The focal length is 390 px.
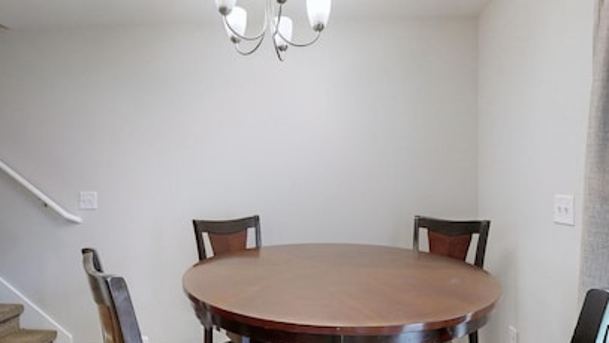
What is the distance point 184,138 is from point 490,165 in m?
2.03

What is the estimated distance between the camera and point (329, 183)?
2.70 metres

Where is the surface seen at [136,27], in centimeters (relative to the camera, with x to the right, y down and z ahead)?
(-117, -100, 277)

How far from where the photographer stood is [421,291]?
1.33 m

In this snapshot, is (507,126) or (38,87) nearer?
(507,126)

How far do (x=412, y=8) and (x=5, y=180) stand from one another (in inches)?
120

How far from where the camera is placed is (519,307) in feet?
6.87

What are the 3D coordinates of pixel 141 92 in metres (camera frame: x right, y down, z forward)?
(-1.15, -0.55, 2.76)

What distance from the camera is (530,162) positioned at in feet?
6.59

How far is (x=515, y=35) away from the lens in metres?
2.17

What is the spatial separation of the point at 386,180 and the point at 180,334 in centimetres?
180

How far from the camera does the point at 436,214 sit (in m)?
2.66

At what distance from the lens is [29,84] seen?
2811 mm

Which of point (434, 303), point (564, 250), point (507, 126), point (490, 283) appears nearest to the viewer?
point (434, 303)

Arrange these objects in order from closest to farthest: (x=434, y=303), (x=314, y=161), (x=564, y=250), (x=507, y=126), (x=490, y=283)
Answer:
(x=434, y=303) → (x=490, y=283) → (x=564, y=250) → (x=507, y=126) → (x=314, y=161)

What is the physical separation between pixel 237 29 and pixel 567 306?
1.90 metres

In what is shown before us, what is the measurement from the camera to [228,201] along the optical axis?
2.73 meters

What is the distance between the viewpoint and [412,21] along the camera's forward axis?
2.68 metres

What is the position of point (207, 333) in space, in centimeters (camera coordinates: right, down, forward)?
(-52, 87, 207)

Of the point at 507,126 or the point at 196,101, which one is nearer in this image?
the point at 507,126

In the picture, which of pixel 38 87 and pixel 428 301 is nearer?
pixel 428 301

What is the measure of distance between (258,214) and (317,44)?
4.06ft

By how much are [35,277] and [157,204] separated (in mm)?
1055
